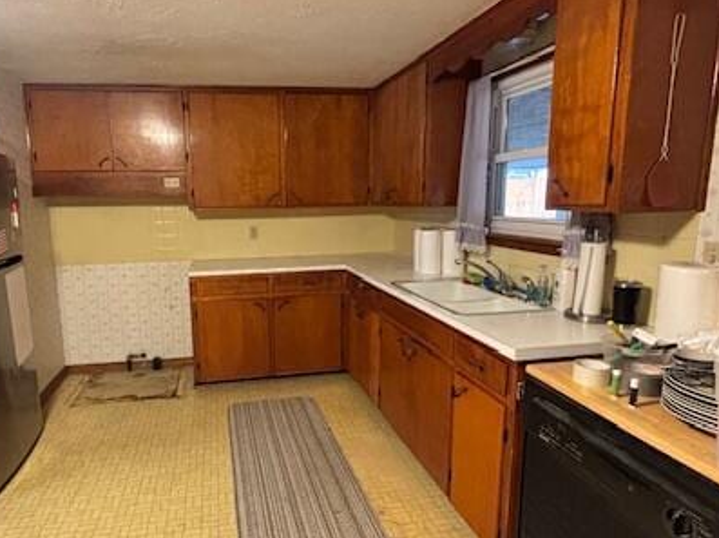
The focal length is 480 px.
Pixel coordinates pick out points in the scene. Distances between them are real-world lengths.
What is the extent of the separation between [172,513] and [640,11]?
2509 mm

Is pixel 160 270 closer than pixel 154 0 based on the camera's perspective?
No

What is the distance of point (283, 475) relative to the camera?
2352 mm

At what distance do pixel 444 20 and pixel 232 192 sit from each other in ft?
6.15

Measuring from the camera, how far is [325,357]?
362 cm

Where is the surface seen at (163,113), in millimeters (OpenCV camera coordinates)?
(-1421, -1114, 3316)

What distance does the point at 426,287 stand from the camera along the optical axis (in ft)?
9.08

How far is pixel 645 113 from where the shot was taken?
1.66 meters

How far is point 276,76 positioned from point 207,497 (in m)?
2.61

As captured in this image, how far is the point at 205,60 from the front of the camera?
276cm

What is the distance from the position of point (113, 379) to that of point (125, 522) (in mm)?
1790

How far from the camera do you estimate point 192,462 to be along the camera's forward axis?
2.42 meters

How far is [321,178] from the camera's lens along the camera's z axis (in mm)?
3741

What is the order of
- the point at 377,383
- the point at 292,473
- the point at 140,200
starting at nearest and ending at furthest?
1. the point at 292,473
2. the point at 377,383
3. the point at 140,200

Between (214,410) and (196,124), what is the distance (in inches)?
79.1

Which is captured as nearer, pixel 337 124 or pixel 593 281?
pixel 593 281

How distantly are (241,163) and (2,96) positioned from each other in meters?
1.55

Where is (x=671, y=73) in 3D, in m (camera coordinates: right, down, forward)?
(0.95, -0.61, 1.67)

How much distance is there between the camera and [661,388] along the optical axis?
129cm

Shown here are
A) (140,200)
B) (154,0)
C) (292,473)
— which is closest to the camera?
(154,0)

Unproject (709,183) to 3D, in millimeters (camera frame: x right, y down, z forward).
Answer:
(1116, -275, 1762)

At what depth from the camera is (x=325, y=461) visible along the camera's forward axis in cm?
251

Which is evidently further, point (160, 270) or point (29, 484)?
point (160, 270)
